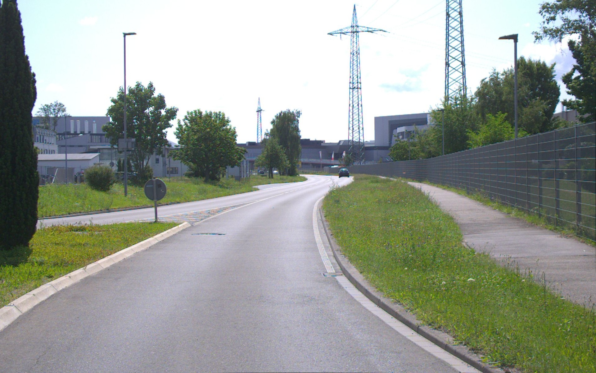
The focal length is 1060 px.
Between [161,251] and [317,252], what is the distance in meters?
2.89

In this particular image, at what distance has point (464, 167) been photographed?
190 feet

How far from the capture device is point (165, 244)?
21.5 metres

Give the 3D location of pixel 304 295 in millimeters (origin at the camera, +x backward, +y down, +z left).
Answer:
(-13192, 1390, -101)

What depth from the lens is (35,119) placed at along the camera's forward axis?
55.9 ft

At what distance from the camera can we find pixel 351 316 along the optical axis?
11.2 metres

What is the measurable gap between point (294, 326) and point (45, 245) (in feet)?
34.0

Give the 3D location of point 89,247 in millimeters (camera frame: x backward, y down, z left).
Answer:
(-19160, 1160, 3716)

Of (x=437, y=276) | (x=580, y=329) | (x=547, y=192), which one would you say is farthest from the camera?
(x=547, y=192)

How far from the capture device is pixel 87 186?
45.7 meters

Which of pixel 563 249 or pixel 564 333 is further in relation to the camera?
pixel 563 249

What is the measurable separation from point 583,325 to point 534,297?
1523 mm

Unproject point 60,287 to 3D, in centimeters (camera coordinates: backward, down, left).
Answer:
(-1310, 129, 290)

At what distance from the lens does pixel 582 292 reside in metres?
12.0

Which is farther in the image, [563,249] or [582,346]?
[563,249]

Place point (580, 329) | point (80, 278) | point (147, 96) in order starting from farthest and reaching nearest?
1. point (147, 96)
2. point (80, 278)
3. point (580, 329)

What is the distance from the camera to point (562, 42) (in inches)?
989

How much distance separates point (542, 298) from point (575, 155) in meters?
11.1

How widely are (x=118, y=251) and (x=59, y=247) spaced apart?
1037 millimetres

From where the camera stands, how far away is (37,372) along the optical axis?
823 centimetres

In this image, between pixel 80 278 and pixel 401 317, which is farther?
pixel 80 278

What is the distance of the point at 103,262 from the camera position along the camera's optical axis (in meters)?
16.3

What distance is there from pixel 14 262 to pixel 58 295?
3.87m
